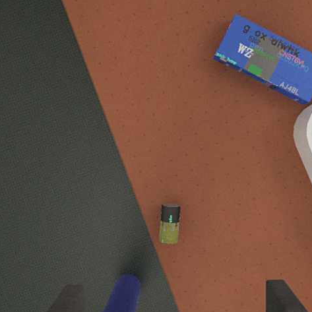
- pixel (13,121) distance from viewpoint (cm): 110
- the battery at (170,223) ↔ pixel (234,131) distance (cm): 16
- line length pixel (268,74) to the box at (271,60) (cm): 2
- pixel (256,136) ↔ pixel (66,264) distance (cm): 90
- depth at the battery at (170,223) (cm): 43
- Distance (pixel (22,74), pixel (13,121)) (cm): 16
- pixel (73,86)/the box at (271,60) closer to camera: box at (271,60)
